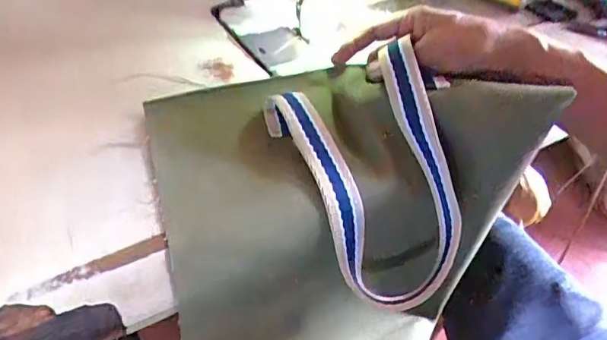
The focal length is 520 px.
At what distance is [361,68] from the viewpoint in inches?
18.83

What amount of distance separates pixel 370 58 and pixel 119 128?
0.764ft

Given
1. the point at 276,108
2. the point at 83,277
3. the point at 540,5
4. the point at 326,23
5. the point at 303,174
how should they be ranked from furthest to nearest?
the point at 540,5 → the point at 326,23 → the point at 276,108 → the point at 303,174 → the point at 83,277

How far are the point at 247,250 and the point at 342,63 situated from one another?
20.5cm

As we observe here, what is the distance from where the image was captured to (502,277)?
55.5 centimetres

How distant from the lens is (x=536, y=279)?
1.745 ft

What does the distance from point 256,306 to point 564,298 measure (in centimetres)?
32.2

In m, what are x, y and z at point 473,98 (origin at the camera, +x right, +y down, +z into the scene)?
(0.140, -0.059, 0.428)

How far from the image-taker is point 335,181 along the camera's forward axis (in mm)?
390

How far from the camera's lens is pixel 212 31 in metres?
0.574

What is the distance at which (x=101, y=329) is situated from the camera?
12.69 inches

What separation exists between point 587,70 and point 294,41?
10.64 inches

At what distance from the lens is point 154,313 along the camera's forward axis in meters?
0.335

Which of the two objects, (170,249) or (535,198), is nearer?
(170,249)

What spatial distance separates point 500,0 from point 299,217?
0.385m

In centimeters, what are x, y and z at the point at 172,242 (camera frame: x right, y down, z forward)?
(-8.8, 4.9, 34.6)

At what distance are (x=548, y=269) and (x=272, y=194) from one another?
1.097ft

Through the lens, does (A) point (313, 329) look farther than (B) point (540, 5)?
No

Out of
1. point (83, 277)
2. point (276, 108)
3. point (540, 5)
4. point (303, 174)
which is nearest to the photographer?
point (83, 277)

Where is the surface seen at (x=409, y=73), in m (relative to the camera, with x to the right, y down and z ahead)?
(0.087, -0.079, 0.423)

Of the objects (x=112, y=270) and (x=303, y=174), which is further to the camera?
(x=303, y=174)

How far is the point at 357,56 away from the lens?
1.563ft

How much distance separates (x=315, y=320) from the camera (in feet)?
1.377
